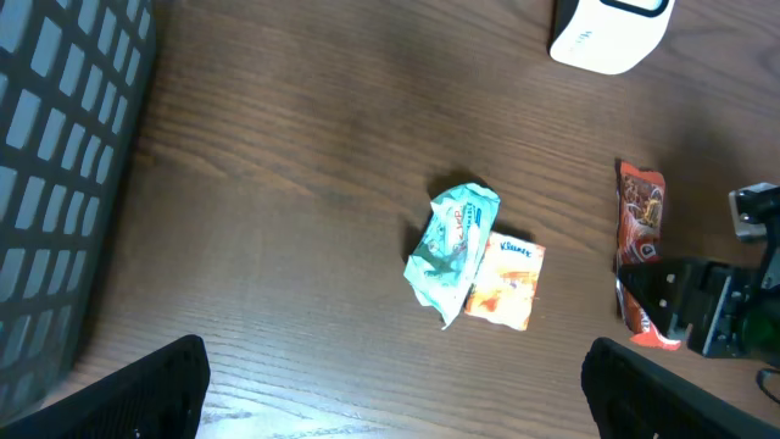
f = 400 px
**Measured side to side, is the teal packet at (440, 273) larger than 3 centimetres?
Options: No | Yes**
Yes

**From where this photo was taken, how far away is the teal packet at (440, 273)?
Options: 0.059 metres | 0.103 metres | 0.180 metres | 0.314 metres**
0.314 metres

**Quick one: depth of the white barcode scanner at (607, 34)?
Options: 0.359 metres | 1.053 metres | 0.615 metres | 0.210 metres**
0.359 metres

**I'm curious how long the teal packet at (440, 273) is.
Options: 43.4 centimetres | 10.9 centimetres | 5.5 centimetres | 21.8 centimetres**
10.9 centimetres

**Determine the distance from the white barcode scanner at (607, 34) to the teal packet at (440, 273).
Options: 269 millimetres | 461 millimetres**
269 millimetres

